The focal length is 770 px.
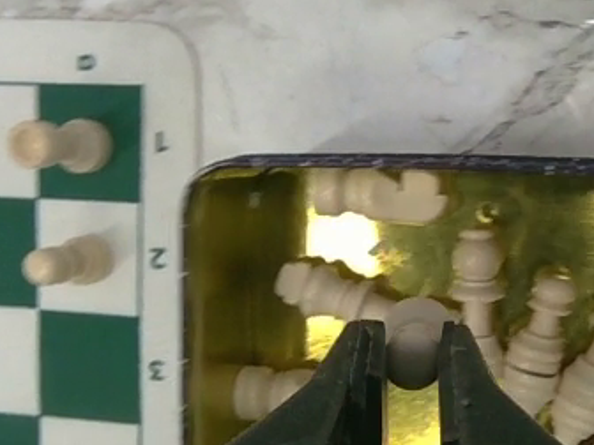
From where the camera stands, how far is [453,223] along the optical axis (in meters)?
0.226

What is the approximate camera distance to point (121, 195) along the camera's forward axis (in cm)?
26.2

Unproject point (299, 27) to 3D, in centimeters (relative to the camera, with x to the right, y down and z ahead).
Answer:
(0.2, -6.0, 24.0)

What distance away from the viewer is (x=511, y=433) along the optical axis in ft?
0.282

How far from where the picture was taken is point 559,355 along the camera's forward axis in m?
0.206

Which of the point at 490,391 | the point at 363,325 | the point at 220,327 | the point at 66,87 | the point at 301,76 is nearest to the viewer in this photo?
the point at 490,391

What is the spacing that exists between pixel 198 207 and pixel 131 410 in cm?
10.0

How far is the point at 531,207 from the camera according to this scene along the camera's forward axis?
0.717ft

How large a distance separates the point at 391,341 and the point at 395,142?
0.111 meters

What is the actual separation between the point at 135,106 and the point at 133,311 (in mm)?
66

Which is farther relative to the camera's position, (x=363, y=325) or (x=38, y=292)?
(x=38, y=292)

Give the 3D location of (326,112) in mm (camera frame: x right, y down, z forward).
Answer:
(10, -34, 240)

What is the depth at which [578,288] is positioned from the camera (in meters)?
0.216

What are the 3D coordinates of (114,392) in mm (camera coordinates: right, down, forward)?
(-59, 57, 269)

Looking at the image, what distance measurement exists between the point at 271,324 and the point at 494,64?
10.5cm

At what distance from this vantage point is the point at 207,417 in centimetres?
20.7

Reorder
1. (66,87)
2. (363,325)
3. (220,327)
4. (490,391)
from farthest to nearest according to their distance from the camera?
(66,87)
(220,327)
(363,325)
(490,391)

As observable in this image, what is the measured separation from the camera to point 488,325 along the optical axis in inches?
8.35

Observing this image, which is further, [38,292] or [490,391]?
[38,292]

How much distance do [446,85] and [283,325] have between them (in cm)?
9.0

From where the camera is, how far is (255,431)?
0.306ft

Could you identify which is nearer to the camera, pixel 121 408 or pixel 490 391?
pixel 490 391

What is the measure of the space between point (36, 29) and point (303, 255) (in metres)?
0.114
